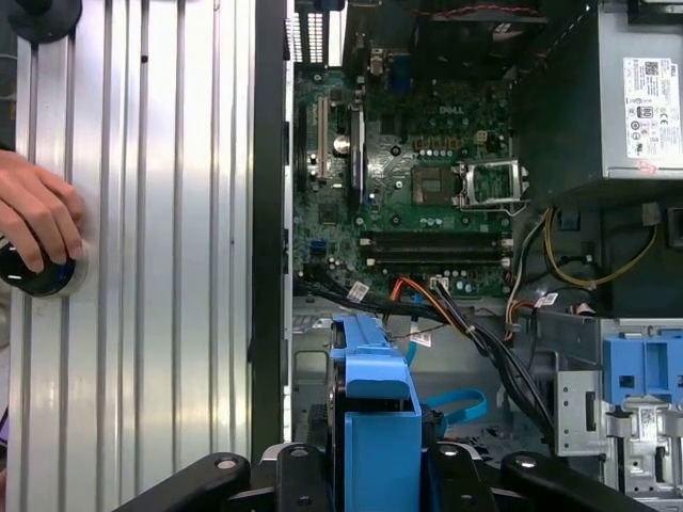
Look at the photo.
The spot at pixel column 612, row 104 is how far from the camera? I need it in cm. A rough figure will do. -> Its depth is about 32 cm.
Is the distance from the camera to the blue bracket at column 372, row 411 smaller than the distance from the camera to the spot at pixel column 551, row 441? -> Yes.
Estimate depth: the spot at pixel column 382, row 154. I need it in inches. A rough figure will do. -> I'd say 18 in.
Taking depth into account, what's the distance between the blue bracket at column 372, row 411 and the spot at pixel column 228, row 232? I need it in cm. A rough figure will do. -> Straight line: 37 cm.
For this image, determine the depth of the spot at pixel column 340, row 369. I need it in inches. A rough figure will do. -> The spot at pixel column 340, row 369 sits about 5 in away.
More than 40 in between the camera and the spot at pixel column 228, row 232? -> No.
